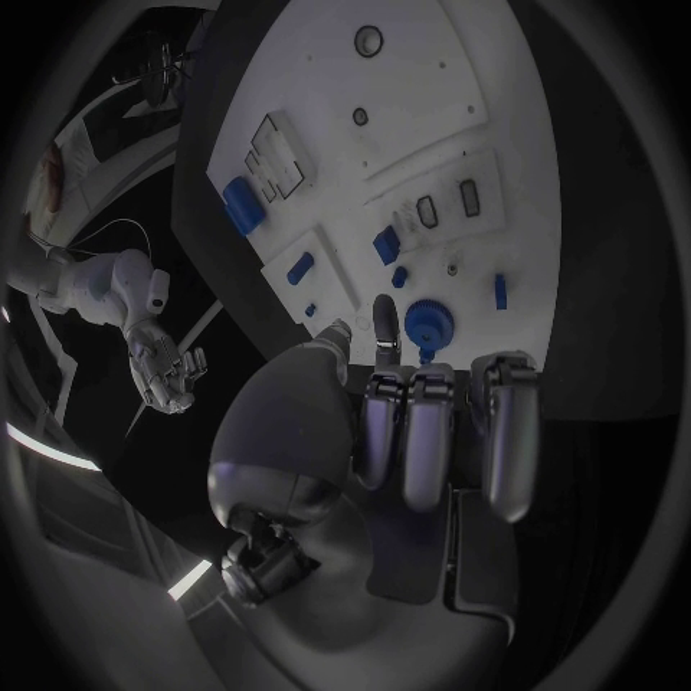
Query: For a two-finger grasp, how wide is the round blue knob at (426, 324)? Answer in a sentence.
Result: The width of the round blue knob at (426, 324) is 5.7 centimeters.
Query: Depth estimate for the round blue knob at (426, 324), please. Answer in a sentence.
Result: The round blue knob at (426, 324) sits 20.7 centimeters from the camera.
